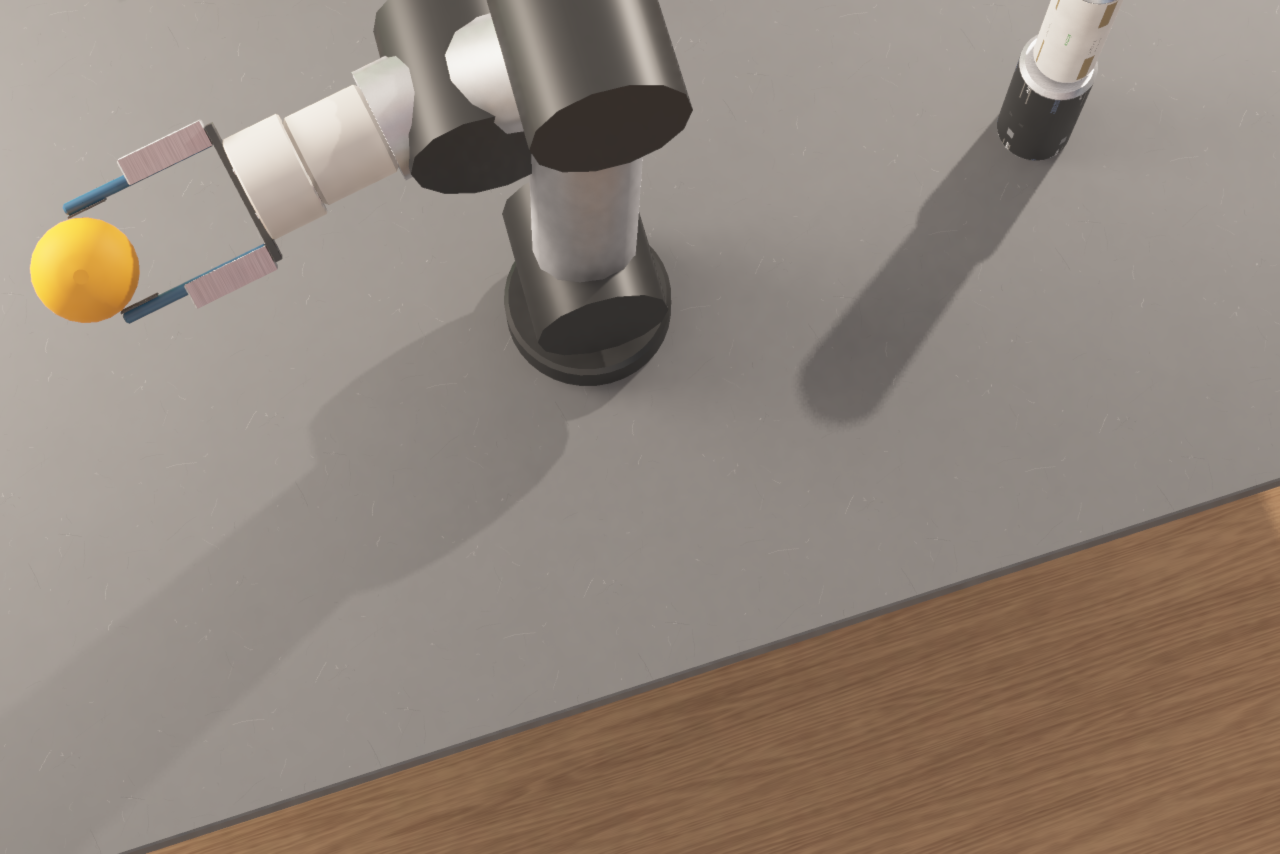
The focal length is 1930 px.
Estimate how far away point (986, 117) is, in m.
1.75
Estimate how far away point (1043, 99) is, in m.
1.62
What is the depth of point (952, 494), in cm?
163.1
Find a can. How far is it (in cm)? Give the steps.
Position in the image: (1040, 109)
Opposite edges: (1009, 87), (1078, 117)
Size in pixels = sqrt((1078 - 1009)^2 + (117 - 87)^2) = 75 px
Real size ≈ 6.5 cm
Depth = focal length * real size / size in pixels = 1930 * 6.5 / 75 = 167.3 cm
